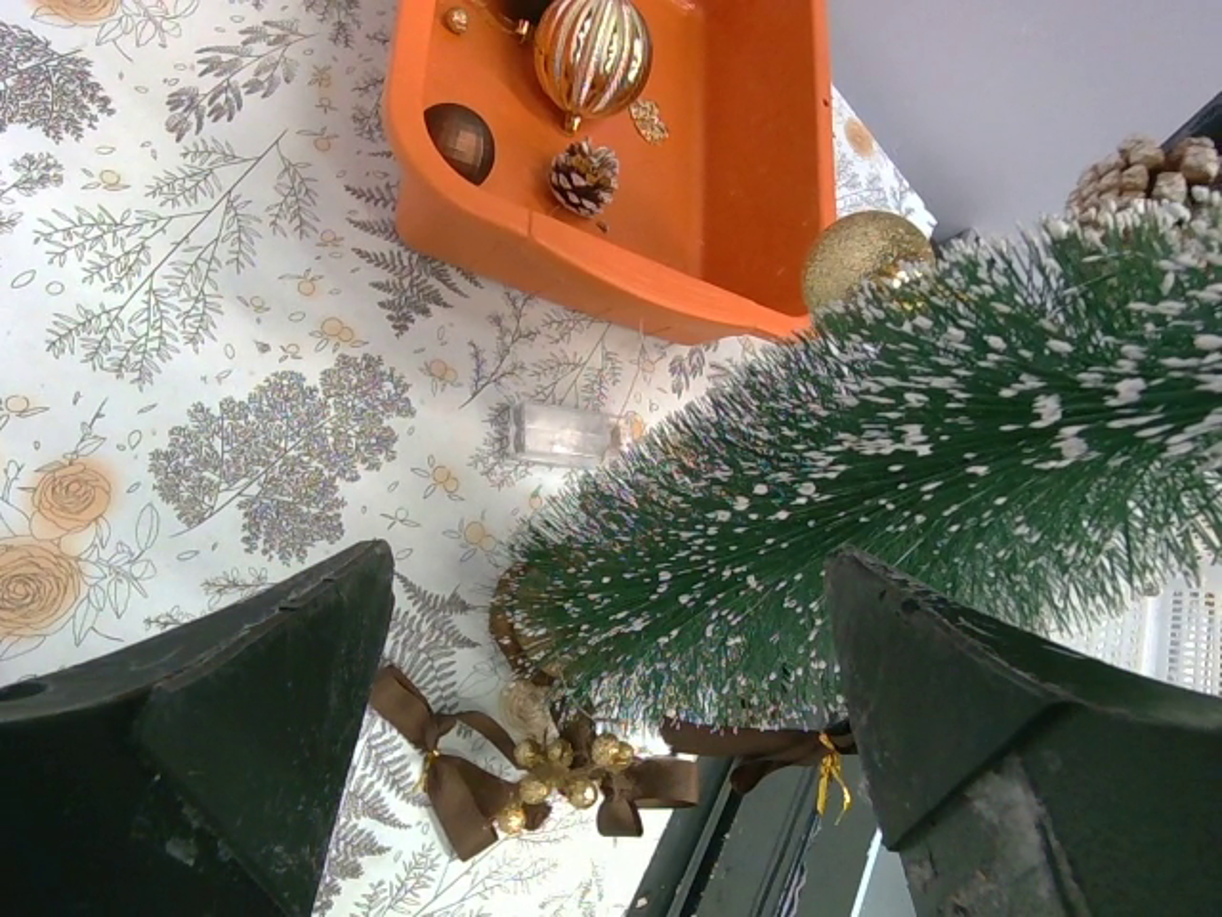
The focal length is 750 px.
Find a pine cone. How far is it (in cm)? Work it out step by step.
Location: (583, 176)
Edges: (559, 202), (611, 151)
Span in pixels = √((611 - 559)² + (202 - 151)²) = 73 px
True span ≈ 4.5 cm
Depth = focal length × true span / span in pixels = 750 × 4.5 / 73 = 46.2 cm
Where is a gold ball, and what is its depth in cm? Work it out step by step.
Location: (863, 247)
Edges: (803, 278), (916, 227)
Span in pixels = √((916 - 803)² + (278 - 227)²) = 124 px
True span ≈ 3.6 cm
Depth = focal length × true span / span in pixels = 750 × 3.6 / 124 = 21.8 cm
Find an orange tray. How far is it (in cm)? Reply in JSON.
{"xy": [715, 218], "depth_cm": 54.7}
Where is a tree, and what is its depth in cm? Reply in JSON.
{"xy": [999, 425], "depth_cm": 13.5}
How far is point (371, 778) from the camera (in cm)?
35.2
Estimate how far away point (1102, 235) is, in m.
0.121
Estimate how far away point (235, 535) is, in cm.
34.4
